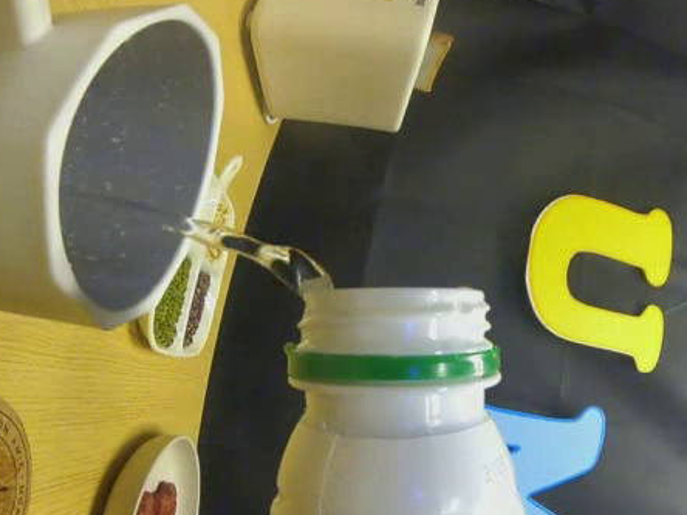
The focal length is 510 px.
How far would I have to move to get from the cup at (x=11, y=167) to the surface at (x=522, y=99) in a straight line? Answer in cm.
Straight line: 113 cm.

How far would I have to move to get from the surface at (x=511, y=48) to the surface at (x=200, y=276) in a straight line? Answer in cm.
Straight line: 101 cm.

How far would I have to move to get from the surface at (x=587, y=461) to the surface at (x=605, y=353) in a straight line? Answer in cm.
Straight line: 24 cm.

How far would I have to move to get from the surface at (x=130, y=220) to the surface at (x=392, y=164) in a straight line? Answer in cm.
Straight line: 87 cm.

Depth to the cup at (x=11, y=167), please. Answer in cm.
I'd estimate 6 cm.

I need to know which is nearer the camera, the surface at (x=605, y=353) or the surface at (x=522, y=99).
That would be the surface at (x=605, y=353).

